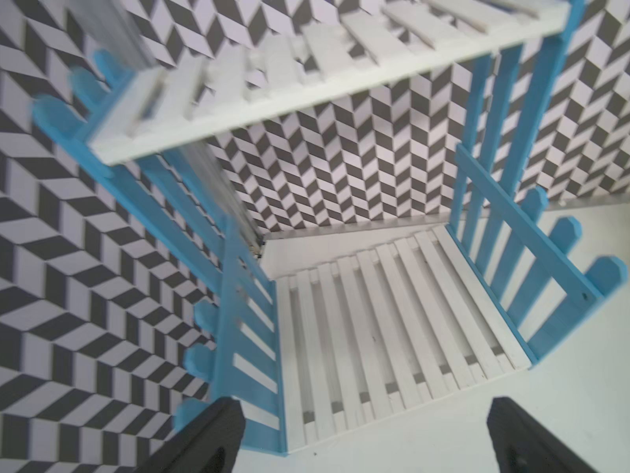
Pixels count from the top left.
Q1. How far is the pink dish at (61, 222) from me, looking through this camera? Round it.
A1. The camera can't see the pink dish from here.

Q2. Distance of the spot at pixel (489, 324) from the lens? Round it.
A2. Roughly 30 centimetres

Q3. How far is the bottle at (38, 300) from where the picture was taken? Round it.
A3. I can't answer that: there isn't a bottle in the photo.

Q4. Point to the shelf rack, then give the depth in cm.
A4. (391, 323), 34 centimetres

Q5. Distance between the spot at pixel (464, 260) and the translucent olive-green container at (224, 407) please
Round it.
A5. I don't see the translucent olive-green container anywhere in the frame.

